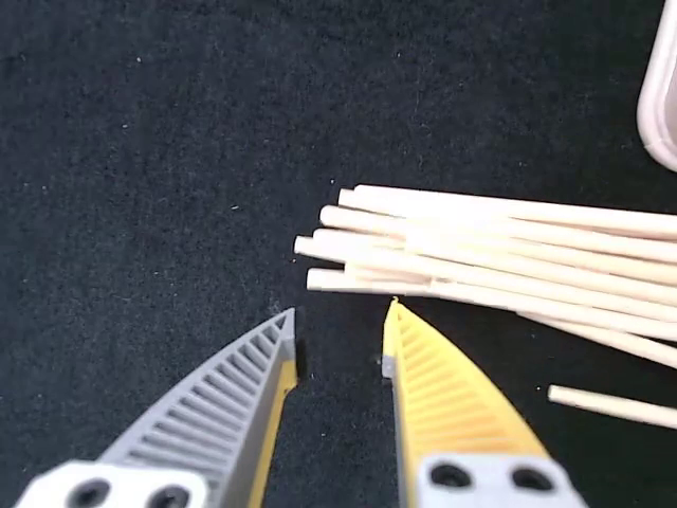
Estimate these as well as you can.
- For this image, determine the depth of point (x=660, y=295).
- About 14.2 cm.
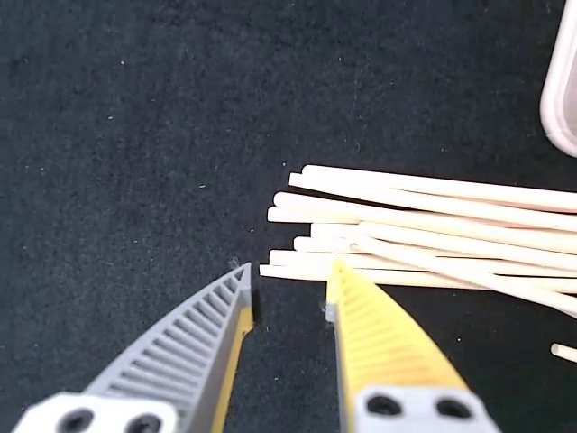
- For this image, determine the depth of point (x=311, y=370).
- About 16.2 cm.
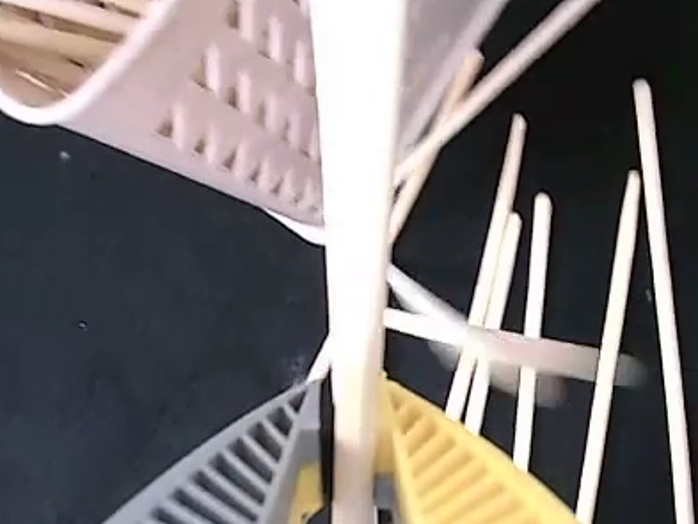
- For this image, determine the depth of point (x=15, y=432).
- About 37.5 cm.
